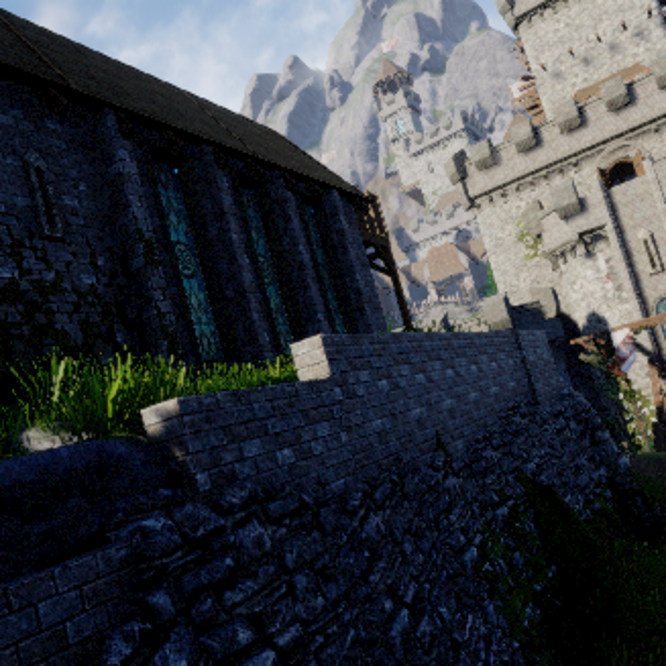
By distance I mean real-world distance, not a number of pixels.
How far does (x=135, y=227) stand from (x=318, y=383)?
6188mm

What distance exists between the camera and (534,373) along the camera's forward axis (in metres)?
17.8

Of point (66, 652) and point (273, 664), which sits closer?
point (66, 652)

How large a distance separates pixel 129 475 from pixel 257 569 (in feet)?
5.04

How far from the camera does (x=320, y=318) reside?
57.9ft

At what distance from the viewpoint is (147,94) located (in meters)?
15.7

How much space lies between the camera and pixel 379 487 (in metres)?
8.82

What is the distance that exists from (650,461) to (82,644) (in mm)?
24570

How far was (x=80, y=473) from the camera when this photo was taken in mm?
5284

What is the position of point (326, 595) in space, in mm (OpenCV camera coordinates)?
(-78, 2808, 6783)

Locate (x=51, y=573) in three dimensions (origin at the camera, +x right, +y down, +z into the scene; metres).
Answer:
(-2.02, 1.73, 4.46)

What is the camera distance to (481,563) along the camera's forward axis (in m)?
10.4

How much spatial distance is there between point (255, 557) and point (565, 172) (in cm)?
4582

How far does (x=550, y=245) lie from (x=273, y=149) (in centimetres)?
3004

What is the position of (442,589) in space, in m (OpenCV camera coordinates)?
(1.49, 3.53, 8.84)

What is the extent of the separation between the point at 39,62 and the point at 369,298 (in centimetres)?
1228

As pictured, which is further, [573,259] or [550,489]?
[573,259]

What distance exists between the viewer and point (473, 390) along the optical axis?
44.3 feet

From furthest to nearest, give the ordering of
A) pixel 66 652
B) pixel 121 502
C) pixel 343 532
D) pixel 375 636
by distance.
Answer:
1. pixel 343 532
2. pixel 375 636
3. pixel 121 502
4. pixel 66 652

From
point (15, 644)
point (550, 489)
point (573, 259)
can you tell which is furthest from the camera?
point (573, 259)

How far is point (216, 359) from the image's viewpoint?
1411cm

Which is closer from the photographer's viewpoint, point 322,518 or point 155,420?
point 155,420

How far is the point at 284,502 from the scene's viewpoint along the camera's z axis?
6.89 metres
